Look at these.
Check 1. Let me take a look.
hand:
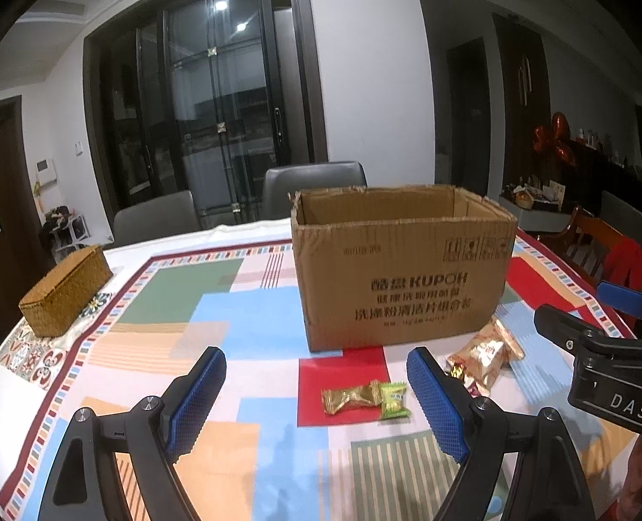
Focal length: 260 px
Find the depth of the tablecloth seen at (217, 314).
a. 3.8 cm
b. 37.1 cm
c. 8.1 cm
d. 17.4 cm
b. 37.1 cm
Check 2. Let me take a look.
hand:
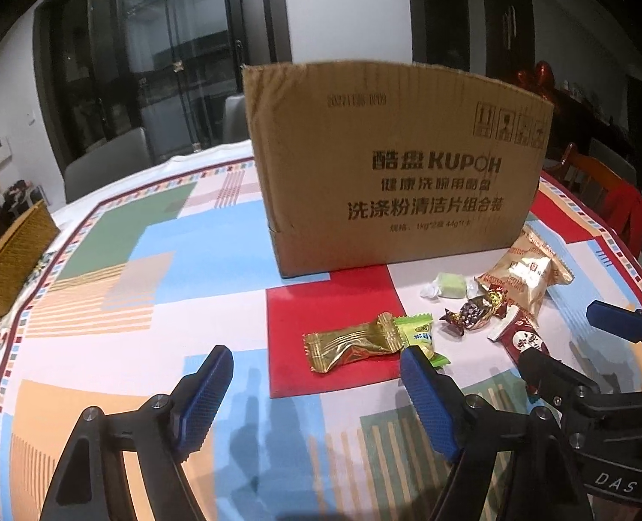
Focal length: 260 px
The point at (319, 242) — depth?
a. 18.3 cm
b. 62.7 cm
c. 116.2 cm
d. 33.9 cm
a. 18.3 cm
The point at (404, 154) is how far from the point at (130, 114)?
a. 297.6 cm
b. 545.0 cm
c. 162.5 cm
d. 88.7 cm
c. 162.5 cm
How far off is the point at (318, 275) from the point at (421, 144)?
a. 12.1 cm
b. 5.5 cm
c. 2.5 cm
a. 12.1 cm
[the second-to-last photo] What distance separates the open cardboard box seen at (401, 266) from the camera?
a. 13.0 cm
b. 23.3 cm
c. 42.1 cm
b. 23.3 cm
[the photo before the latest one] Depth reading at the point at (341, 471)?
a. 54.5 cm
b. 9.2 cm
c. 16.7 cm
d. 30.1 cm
c. 16.7 cm
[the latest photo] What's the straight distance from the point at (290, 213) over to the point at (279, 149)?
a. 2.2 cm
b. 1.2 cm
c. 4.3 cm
c. 4.3 cm
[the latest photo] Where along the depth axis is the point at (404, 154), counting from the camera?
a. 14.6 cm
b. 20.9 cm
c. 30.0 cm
a. 14.6 cm
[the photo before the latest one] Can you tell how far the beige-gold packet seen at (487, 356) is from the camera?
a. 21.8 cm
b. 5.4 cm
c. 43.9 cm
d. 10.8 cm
a. 21.8 cm
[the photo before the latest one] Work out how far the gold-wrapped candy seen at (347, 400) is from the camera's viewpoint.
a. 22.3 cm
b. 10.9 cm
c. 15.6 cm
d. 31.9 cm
a. 22.3 cm
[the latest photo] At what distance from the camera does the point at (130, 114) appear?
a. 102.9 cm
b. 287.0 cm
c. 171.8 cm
a. 102.9 cm
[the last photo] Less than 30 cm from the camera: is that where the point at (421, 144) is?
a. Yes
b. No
a. Yes
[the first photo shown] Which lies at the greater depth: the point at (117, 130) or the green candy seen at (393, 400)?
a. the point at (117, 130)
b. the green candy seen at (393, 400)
a. the point at (117, 130)
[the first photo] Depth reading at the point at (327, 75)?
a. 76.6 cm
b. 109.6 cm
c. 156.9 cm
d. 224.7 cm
b. 109.6 cm
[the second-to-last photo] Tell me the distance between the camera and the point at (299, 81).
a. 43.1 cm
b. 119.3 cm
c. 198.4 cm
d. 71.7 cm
b. 119.3 cm
